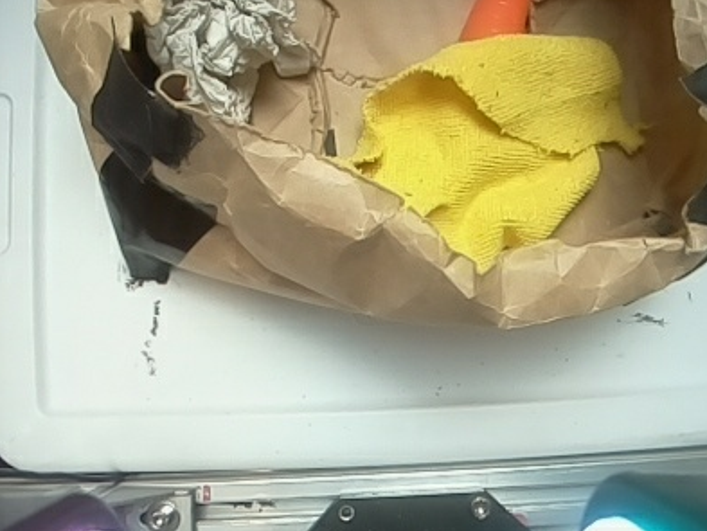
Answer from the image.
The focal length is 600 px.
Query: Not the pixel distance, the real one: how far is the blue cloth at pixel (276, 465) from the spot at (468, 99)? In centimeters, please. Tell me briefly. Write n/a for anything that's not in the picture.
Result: n/a
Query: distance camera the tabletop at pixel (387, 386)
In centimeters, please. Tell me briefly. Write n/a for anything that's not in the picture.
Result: The tabletop at pixel (387, 386) has a depth from the camera of 27.3 centimeters.
